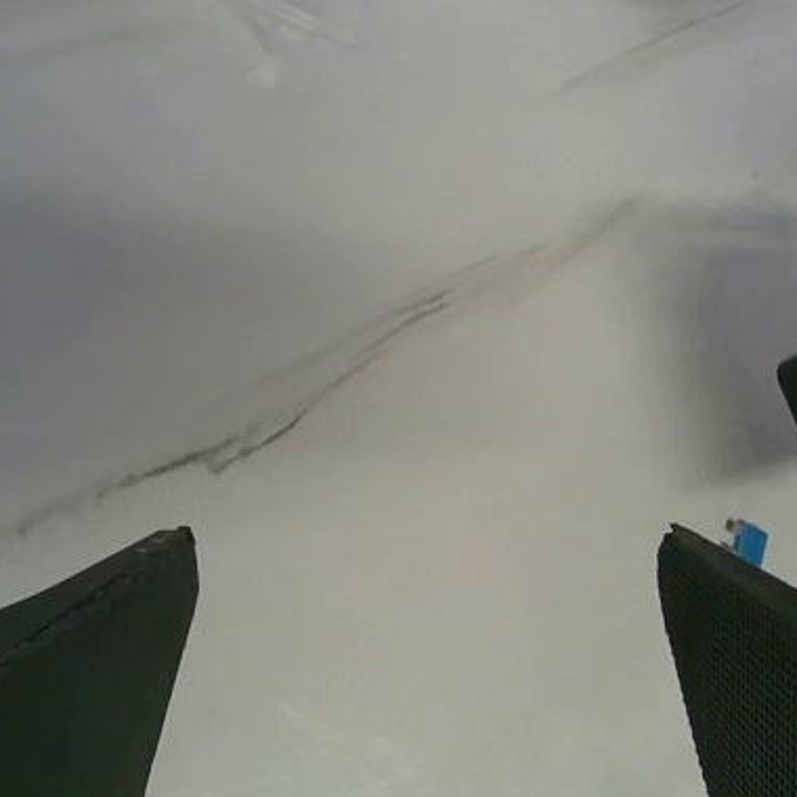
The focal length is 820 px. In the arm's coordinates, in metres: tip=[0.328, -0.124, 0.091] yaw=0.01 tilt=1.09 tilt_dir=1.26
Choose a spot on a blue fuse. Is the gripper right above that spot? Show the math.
Blue fuse: at (749, 540)
Spot straight below the gripper: (241, 539)
Offset right in the image: about 0.203 m
Offset up in the image: about 0.000 m
Image right, in the arm's axes = (cos(yaw), sin(yaw)) = (cos(0.01), sin(0.01)) = (1.000, 0.010)
Image up, in the arm's axes = (-sin(yaw), cos(yaw)) = (-0.010, 1.000)
Move = offset right * image right + offset up * image up = 0.203 * (1.000, 0.010) + 0.000 * (-0.010, 1.000) = (0.203, 0.002) m
Goal = tip + move = (0.328, -0.124) + (0.203, 0.002) = (0.531, -0.122) m
Length of the move = sqrt(0.203^2 + 0.002^2) = 0.203 m
Lined up (within 0.02 m)? 0.203 >= 0.02, so no
